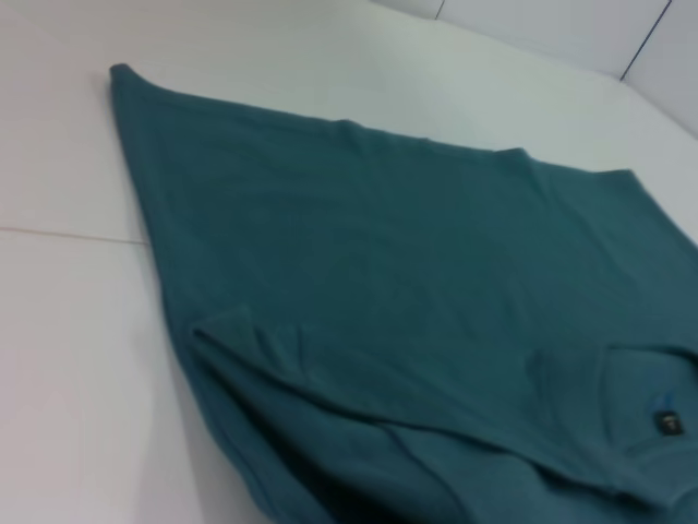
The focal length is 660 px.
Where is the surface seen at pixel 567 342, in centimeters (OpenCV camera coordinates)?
(13.8, 4.7, 41.0)

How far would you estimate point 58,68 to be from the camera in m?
0.43

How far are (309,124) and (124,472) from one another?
336 mm

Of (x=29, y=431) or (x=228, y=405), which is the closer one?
(x=29, y=431)

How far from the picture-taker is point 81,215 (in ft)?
1.08

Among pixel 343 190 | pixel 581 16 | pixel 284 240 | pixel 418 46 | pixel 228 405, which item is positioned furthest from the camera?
pixel 581 16

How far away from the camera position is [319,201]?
428 millimetres

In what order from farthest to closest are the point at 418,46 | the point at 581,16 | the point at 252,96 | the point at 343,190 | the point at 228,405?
1. the point at 581,16
2. the point at 418,46
3. the point at 252,96
4. the point at 343,190
5. the point at 228,405

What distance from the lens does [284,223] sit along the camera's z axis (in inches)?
15.47

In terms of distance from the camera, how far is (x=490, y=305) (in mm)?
411

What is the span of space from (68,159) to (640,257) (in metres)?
0.45

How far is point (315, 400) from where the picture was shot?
28.8cm

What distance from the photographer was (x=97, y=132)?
39.2 centimetres

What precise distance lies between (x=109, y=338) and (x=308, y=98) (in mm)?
336

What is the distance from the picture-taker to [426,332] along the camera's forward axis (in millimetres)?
364

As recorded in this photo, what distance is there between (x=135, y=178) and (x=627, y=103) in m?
0.87

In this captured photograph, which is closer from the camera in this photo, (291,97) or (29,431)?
(29,431)

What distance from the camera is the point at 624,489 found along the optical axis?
0.32m

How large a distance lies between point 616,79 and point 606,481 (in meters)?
0.97

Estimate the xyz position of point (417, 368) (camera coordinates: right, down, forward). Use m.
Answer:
(0.038, 0.051, 0.333)

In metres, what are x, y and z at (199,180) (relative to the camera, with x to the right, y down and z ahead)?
(-0.084, -0.050, 0.392)

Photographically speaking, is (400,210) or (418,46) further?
(418,46)

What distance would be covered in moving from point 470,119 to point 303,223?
33.8 centimetres
